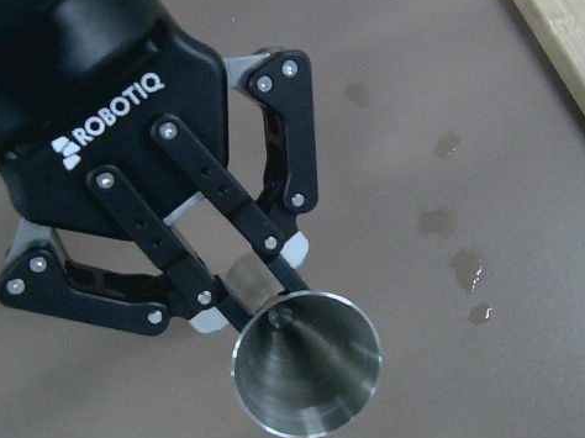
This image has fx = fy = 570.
(1) Please tell me the depth of the spot at column 359, row 202 as seen from the camera. Report lengths in millimetres. Leave out the unit.
Solution: 363
(2) What's the depth to the spot at column 298, row 11? Report lengths in millimetres. Leave out the unit.
Solution: 390
(3) Less than 400 millimetres from the camera: is that where the spot at column 302, row 185 is? Reply YES or NO.
Solution: YES.
(4) Looking at this photo, would you say the spot at column 332, row 310 is nearer to the camera than the spot at column 417, row 276? Reply YES or NO.
Solution: YES.
(5) From this vantage point, how far off is the spot at column 493, row 392? Report lengths in millimetres. Leave out the unit.
Solution: 338
